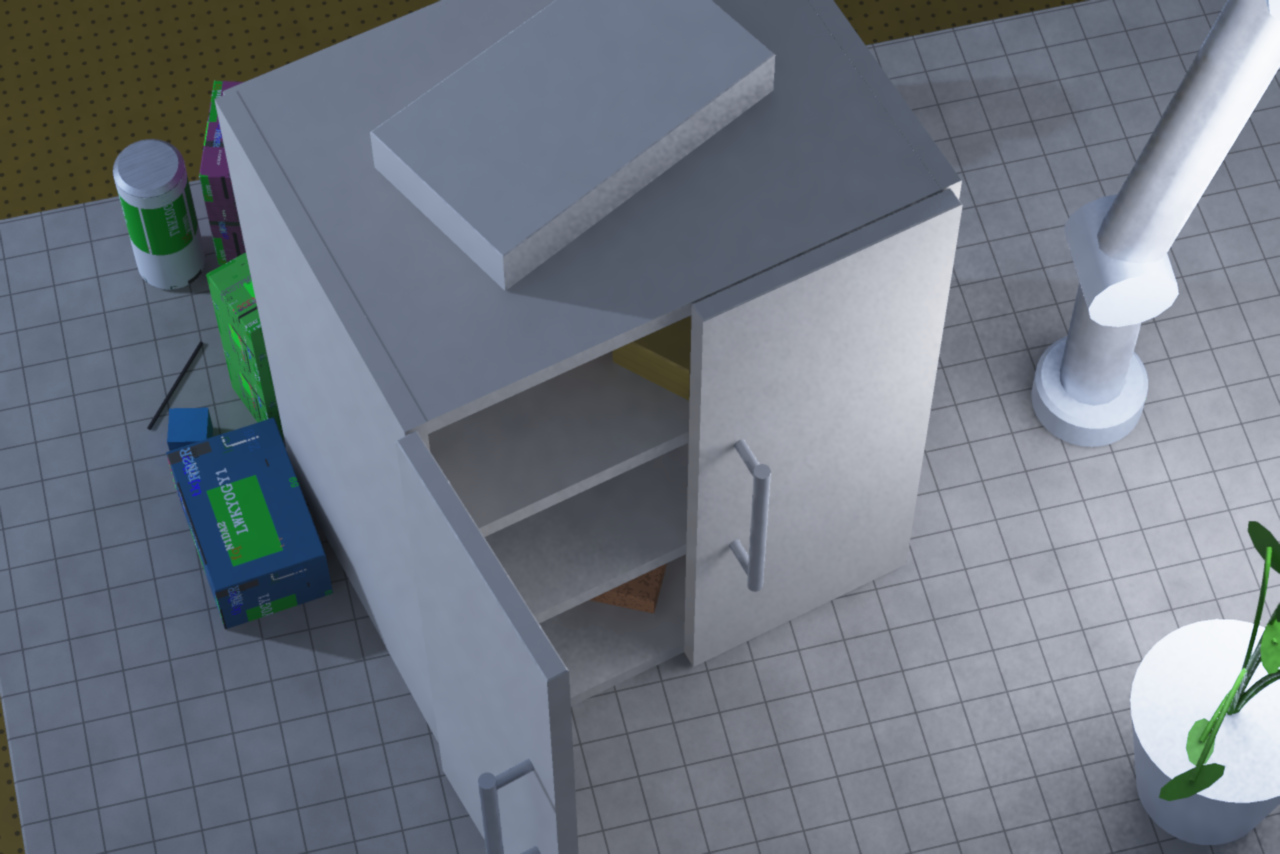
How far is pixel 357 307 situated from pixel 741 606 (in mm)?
471

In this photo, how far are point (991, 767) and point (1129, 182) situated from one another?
426 millimetres

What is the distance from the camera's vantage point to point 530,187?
5.901 feet

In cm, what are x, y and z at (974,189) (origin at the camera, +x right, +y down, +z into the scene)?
(26.5, -18.8, 241.3)

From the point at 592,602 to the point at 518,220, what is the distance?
0.495m

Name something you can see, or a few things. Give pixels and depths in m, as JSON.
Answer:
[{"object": "box", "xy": [250, 523], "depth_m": 2.193}]

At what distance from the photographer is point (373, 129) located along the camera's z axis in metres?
1.867

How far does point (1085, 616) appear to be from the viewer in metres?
2.222

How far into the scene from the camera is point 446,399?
5.804 ft

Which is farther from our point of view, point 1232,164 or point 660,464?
point 1232,164

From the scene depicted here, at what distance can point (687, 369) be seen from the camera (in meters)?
1.914

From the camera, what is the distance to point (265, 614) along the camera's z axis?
87.42 inches

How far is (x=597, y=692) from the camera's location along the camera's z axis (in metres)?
2.189

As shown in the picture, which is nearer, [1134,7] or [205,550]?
[205,550]

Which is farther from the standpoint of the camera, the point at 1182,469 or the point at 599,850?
the point at 1182,469

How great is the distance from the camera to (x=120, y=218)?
7.878ft

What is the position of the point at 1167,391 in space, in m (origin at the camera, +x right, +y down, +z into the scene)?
(0.402, -0.027, 2.318)

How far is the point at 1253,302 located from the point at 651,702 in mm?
578
